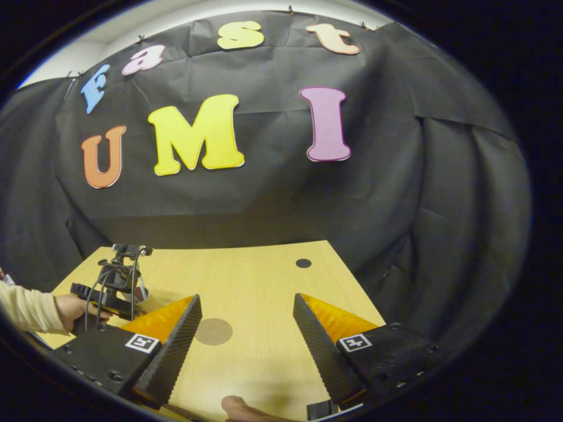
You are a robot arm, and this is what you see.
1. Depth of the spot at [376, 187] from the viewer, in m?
The spot at [376, 187] sits about 0.659 m away.
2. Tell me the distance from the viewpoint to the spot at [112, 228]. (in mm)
613 mm.
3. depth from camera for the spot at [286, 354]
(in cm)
27.4 cm, roughly.
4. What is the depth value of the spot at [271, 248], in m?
Close to 0.695 m.
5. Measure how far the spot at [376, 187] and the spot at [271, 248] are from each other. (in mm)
Estimated: 487 mm.
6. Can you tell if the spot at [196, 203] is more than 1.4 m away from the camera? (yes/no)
No
